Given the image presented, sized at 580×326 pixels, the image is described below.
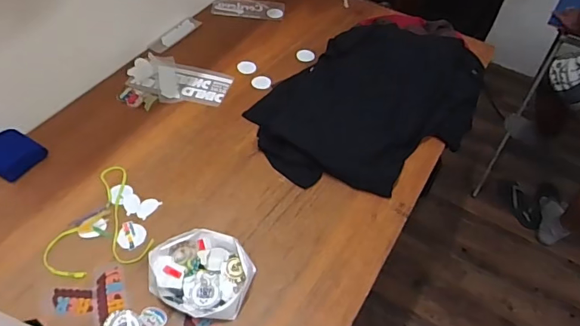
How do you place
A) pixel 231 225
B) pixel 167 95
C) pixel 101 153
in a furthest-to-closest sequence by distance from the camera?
pixel 167 95 → pixel 101 153 → pixel 231 225

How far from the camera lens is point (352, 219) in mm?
1005

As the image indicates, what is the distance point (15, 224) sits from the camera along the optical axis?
3.151ft

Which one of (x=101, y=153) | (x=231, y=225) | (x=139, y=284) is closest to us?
(x=139, y=284)

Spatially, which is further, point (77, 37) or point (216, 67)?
point (216, 67)

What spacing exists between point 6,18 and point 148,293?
714 millimetres

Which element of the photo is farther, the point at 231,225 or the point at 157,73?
the point at 157,73

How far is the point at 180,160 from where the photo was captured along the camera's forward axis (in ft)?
3.61

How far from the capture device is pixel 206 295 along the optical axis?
0.86 m

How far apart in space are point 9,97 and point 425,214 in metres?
1.54

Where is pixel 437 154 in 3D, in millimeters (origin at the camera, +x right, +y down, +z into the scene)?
(374, -22, 1138)

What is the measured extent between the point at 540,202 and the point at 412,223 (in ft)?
2.06

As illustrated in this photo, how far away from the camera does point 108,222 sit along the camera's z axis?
3.180 ft

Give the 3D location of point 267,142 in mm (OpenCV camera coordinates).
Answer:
(-57, -50, 1113)

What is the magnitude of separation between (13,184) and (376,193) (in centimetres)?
84.3

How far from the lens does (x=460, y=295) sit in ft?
5.79

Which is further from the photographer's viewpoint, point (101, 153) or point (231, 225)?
point (101, 153)

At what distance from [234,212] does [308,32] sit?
0.74 m

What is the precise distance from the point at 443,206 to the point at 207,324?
1.37m

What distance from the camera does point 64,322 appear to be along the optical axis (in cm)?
82.9

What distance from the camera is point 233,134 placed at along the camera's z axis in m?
1.16

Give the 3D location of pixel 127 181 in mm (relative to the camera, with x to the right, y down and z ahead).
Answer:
(-380, 43, 1050)

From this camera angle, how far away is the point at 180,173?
107.4 cm
